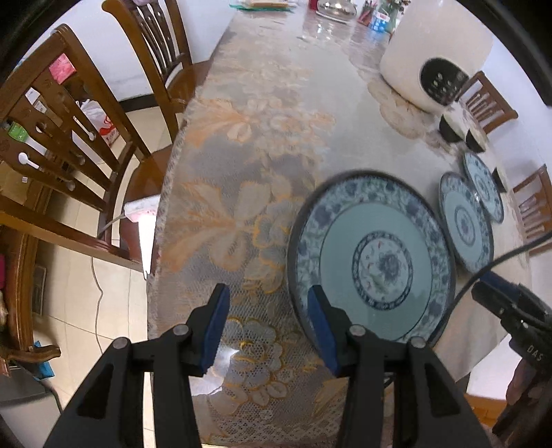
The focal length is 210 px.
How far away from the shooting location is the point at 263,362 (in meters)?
0.13

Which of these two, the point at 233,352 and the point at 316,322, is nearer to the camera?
the point at 316,322

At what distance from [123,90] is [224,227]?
5.223 ft

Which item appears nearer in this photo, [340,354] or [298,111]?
[340,354]

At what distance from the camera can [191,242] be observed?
15.6cm

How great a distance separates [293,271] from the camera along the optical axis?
13.6 centimetres

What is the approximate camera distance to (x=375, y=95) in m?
0.25

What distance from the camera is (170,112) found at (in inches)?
26.73

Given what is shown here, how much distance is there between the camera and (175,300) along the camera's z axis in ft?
0.46

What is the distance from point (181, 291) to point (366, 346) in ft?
0.42

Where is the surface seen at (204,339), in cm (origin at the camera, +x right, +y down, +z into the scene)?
(-2.5, 4.1, 7.3)

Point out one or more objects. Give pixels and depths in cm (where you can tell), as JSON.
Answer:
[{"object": "large plate", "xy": [373, 255], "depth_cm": 15.8}, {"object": "smaller plate", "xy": [483, 186]}, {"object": "white rice cooker", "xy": [434, 59]}]

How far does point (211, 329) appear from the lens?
0.08 meters

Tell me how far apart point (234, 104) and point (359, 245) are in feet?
0.66

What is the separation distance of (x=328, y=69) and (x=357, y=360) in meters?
0.38

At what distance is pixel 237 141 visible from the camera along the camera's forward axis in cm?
18.9

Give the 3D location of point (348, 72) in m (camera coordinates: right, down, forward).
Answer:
(0.141, -0.283, 0.264)
